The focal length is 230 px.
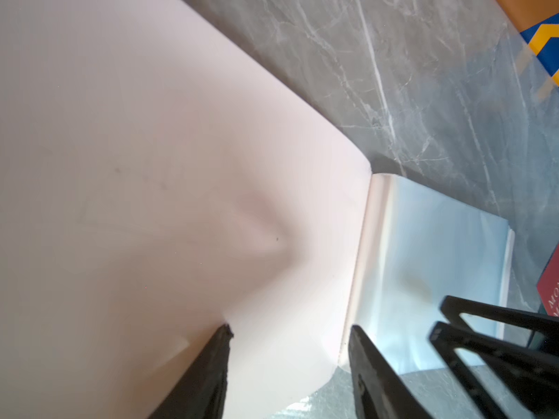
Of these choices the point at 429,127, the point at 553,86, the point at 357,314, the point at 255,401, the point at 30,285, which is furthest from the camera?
the point at 553,86

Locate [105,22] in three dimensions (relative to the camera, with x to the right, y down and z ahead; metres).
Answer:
(-0.091, -0.092, 0.127)

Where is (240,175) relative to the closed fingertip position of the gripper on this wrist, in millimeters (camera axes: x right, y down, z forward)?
(-30, -70, 58)

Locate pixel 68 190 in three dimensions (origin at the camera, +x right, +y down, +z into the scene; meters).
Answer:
(-0.105, -0.009, 0.123)

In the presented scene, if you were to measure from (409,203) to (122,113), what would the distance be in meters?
0.21

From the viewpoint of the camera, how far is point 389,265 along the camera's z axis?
18.1 centimetres

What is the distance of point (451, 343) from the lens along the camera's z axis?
0.14 meters

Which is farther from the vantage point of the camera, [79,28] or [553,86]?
[553,86]

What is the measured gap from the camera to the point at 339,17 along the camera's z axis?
0.18m

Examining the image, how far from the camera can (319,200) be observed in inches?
6.90

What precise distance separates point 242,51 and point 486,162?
0.936ft

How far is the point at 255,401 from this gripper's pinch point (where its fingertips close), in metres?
0.10

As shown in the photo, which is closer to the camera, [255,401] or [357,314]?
[255,401]

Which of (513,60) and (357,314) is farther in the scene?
(513,60)

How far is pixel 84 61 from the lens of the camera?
0.12 metres

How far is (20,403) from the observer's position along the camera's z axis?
0.12 metres

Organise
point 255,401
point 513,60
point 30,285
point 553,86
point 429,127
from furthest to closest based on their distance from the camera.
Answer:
point 553,86
point 513,60
point 429,127
point 255,401
point 30,285

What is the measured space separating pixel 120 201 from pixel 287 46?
0.469 feet

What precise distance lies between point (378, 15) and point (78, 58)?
0.22 meters

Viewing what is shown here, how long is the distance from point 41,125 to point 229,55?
10.4 cm

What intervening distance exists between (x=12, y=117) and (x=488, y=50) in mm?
416

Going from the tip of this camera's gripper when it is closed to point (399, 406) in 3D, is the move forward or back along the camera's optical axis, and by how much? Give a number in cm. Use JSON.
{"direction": "back", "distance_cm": 3.8}

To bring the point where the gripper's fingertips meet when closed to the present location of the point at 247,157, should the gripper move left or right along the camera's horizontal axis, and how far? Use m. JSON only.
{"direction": "left", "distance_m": 0.026}

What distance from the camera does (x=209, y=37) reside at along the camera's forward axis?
146 mm

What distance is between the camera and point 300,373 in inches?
6.77

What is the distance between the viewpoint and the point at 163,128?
0.14 metres

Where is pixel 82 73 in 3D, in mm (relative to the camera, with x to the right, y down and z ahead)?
(-100, -65, 124)
